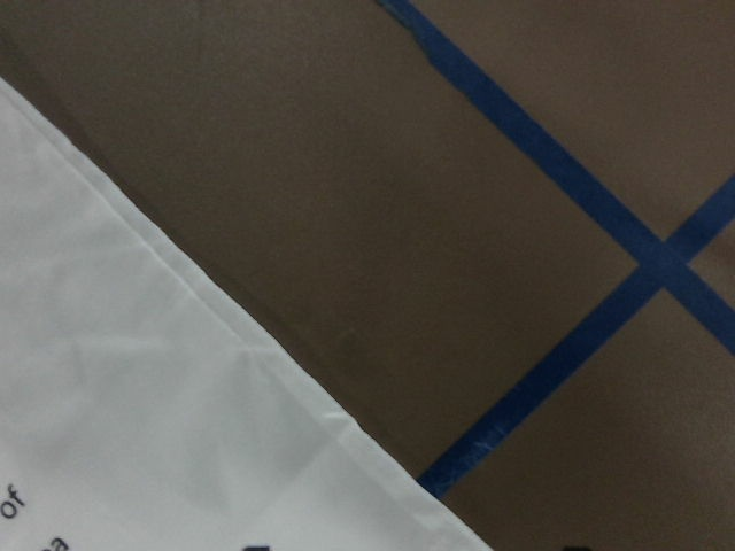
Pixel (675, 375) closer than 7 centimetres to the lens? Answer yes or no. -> no
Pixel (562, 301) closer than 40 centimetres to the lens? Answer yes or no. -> yes
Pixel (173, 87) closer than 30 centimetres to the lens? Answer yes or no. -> yes
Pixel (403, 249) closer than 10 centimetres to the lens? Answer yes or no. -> no
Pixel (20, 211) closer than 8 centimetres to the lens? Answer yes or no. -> no
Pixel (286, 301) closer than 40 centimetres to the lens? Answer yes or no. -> yes
